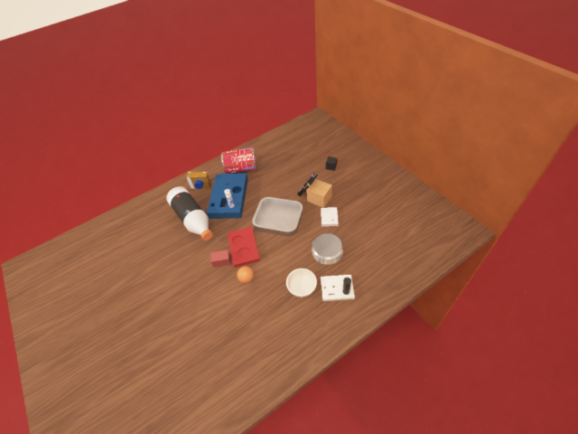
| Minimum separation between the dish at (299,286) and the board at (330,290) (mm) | 14 |
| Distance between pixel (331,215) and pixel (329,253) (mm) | 149 |
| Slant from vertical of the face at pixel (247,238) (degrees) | 89 |
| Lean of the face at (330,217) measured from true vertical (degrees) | 89 |
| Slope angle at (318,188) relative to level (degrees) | 1 |
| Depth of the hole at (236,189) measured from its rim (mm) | 22 |
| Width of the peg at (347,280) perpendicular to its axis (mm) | 19 |
